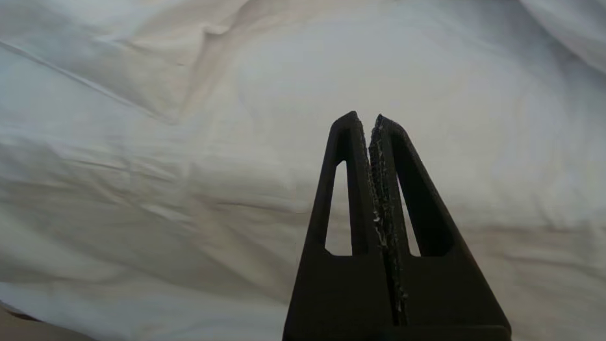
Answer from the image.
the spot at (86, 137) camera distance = 0.35m
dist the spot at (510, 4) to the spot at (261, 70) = 0.25m
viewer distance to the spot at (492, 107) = 0.30m
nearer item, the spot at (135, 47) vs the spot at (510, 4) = The spot at (135, 47)
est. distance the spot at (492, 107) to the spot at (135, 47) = 0.27m
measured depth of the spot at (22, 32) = 0.37m
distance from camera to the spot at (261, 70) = 0.35m
